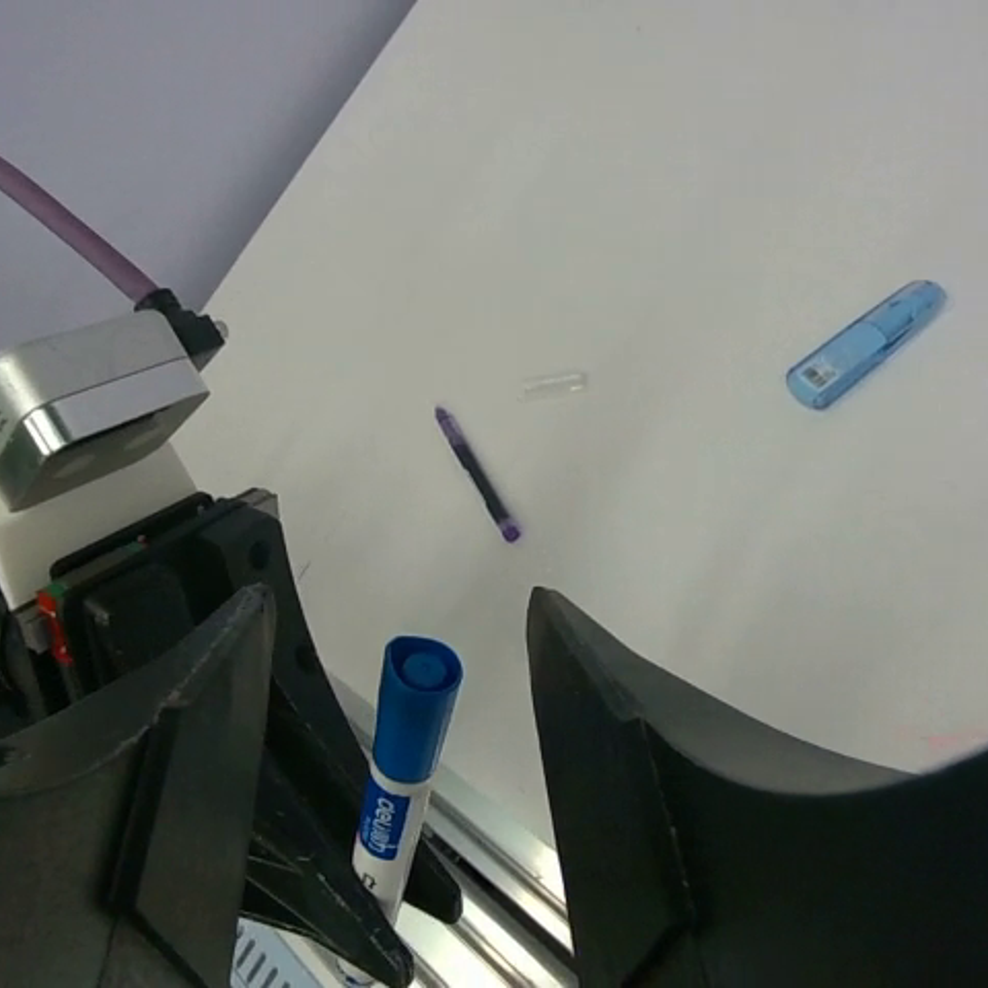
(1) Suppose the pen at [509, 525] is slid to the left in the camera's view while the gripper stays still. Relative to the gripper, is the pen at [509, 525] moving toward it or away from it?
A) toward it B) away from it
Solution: A
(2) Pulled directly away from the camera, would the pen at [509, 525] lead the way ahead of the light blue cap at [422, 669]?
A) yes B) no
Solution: A
